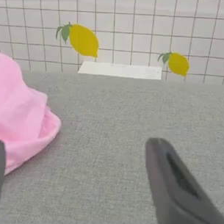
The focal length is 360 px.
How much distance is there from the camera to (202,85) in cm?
47.4

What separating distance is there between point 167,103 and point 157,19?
0.56 metres

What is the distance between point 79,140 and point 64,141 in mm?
16

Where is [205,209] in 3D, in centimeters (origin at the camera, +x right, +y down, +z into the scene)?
(2.3, 2.4, 9.3)

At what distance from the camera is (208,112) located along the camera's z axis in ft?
1.35

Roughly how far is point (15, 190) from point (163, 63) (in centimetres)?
76.3

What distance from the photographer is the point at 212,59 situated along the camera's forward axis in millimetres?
980

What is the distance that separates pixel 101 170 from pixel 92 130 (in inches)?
2.53

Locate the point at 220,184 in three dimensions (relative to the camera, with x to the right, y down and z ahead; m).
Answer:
(0.089, 0.060, 0.312)

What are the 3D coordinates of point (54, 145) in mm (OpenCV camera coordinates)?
(-57, 33, 352)

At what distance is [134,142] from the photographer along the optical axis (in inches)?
14.13

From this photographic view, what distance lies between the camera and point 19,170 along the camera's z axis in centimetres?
31.9

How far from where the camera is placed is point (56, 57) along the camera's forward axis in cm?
103.6

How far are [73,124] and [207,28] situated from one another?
654mm

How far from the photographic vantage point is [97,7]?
94.3 centimetres

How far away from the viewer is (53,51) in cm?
102.4

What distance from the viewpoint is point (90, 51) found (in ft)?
3.32
